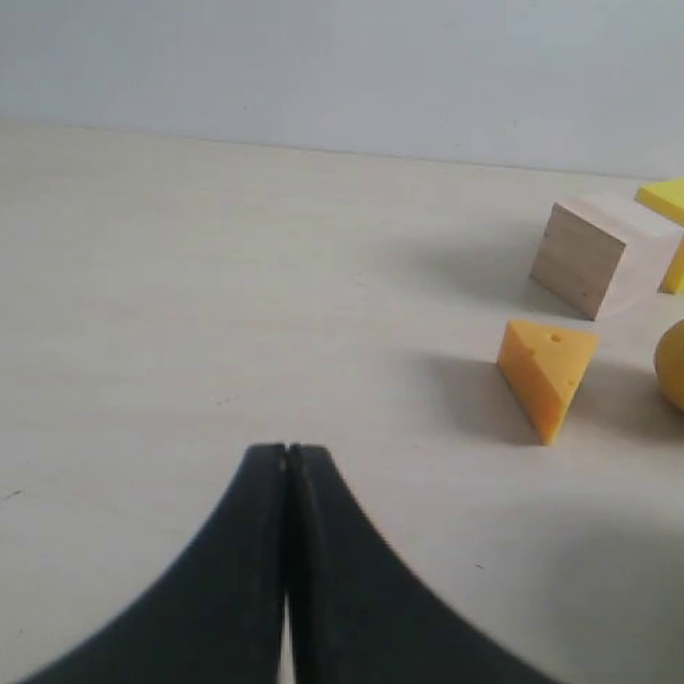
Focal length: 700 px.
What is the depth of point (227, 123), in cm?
65.7
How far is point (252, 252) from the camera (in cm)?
50.0
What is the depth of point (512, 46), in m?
0.62
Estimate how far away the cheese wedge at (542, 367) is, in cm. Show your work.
Physical span: about 5.4 cm
Edge pixels: (528, 417), (555, 325)
Span in pixels = sqrt((555 - 528)^2 + (417 - 325)^2) = 96 px
Depth = focal length * physical span / span in pixels = 700 * 5.4 / 96 = 39.4 cm
